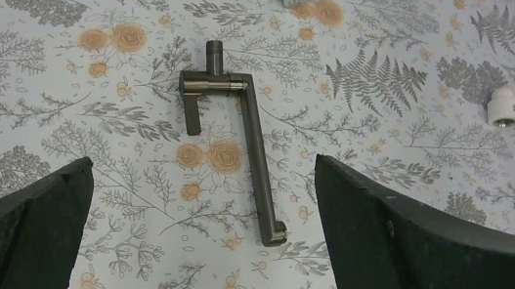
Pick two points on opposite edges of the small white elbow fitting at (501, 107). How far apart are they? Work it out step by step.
Physical size ≈ 5.3 cm
Edges: (501, 88), (501, 127)
Size in pixels = 127 - 88 = 39 px
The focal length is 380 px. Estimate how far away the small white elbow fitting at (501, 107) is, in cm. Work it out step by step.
Depth = focal length · physical size / size in pixels = 380 · 5.3 / 39 = 51.6 cm
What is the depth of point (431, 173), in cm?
47.8
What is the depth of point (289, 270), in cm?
40.0
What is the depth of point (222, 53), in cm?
44.6
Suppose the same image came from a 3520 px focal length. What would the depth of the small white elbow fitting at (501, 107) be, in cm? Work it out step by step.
Depth = focal length · physical size / size in pixels = 3520 · 5.3 / 39 = 478.4 cm
